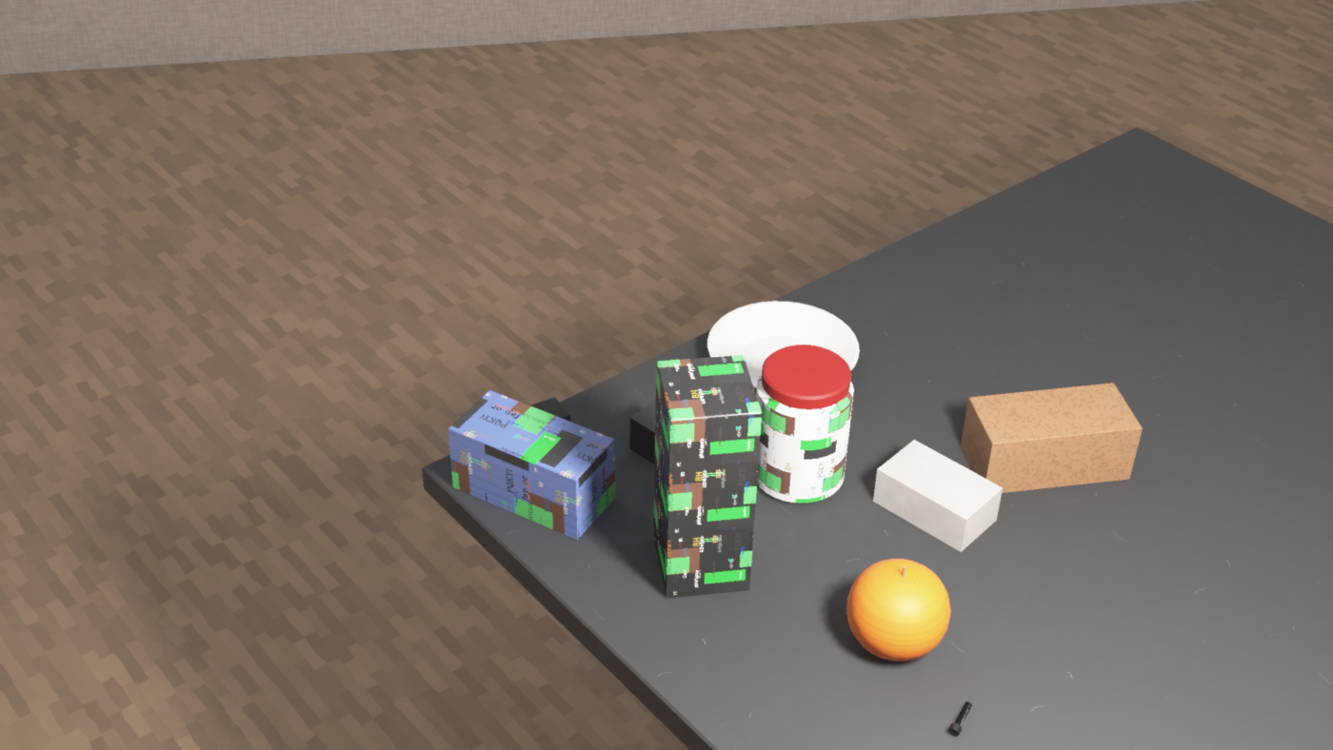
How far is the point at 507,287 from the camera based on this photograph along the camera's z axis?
294.4 centimetres

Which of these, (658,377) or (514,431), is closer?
(658,377)

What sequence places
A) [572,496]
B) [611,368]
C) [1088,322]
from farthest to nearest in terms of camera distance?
[611,368]
[1088,322]
[572,496]

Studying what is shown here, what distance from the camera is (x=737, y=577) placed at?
1.375m

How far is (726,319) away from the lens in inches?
65.12

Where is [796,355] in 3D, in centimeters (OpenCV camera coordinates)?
(11.3, -1.7, 144.2)

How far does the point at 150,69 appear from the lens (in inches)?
140.19

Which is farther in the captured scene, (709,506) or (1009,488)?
(1009,488)

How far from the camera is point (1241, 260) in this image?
179.2 centimetres

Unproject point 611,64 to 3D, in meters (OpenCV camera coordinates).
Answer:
(-0.120, -0.680, 3.618)

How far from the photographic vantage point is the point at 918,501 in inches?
56.49

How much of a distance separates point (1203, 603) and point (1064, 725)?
0.636ft

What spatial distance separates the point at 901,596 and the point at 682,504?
0.186m

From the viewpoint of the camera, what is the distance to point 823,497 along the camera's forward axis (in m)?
1.468

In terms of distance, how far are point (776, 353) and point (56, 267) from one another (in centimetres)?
194.2

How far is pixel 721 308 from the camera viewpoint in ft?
9.531

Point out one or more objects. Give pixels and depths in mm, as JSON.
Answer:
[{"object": "bolt", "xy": [960, 720], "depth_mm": 1272}]

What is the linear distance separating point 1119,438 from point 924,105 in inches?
83.69
